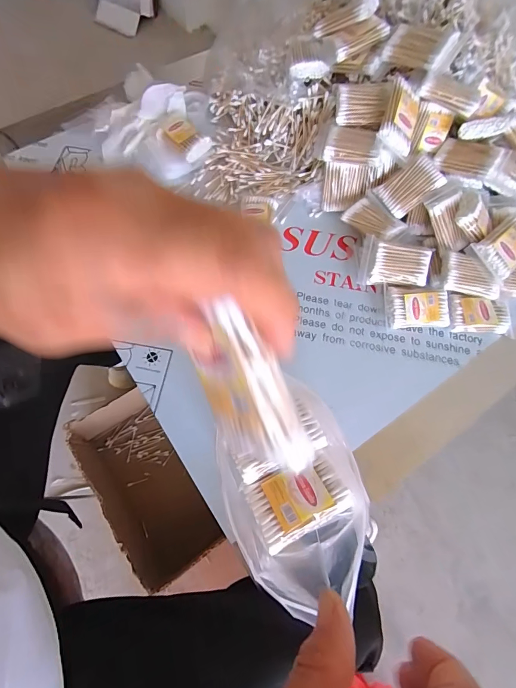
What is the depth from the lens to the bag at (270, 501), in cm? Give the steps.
Opposite edges: (287, 377), (360, 579)
True size across the view ≈ 16.3 cm
Apparent size = √((360 - 287)² + (579 - 377)²) = 215 px
Focal length ≈ 360 px
Distance = focal length · true size / apparent size = 360 · 16.3 / 215 = 27.3 cm
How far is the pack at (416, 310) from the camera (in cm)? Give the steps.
Opposite edges: (385, 308), (448, 306)
True size across the view ≈ 8.5 cm
Apparent size = √((448 - 385)² + (308 - 306)²) = 63 px
Distance = focal length · true size / apparent size = 360 · 8.5 / 63 = 48.6 cm
